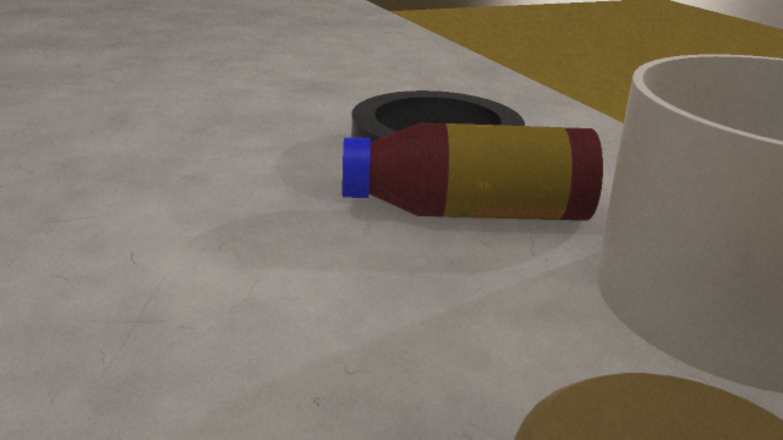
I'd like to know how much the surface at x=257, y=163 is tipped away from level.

0°

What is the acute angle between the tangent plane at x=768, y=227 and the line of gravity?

1°

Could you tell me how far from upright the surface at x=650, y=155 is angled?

1°

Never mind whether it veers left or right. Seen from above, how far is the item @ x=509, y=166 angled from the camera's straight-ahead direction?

87°

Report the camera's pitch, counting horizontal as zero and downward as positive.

27°

